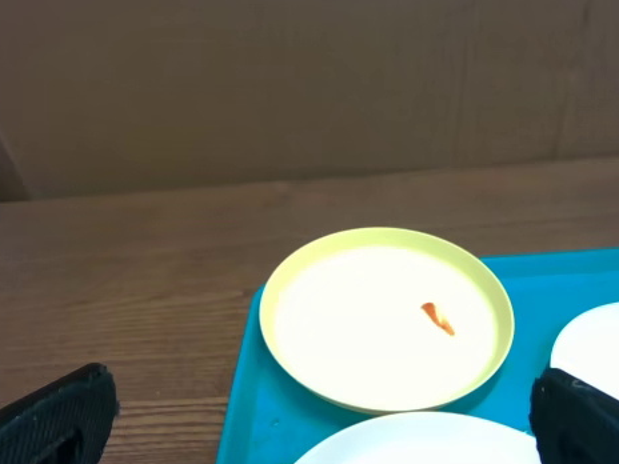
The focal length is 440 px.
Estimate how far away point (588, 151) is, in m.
0.606
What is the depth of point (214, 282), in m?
0.416
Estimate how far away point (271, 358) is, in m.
0.319
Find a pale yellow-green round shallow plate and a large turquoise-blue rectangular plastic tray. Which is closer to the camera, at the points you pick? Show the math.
Pale yellow-green round shallow plate: at (388, 359), depth ≈ 30.6 cm
Large turquoise-blue rectangular plastic tray: at (559, 284), depth ≈ 37.0 cm
Depths: 30.6 < 37.0
Closer: pale yellow-green round shallow plate
